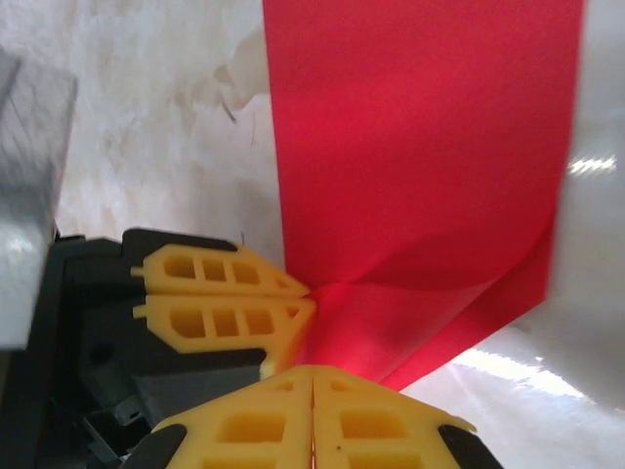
The red paper at 422,112 left of the gripper?

no

Is the red paper at 422,112 higher or lower than the gripper's aim point in the wrist camera, and by what distance, in mm?

57 millimeters up

Quick check: fingertips to the red paper at 422,112, along the approach axis, how far, in mm?

45 millimeters

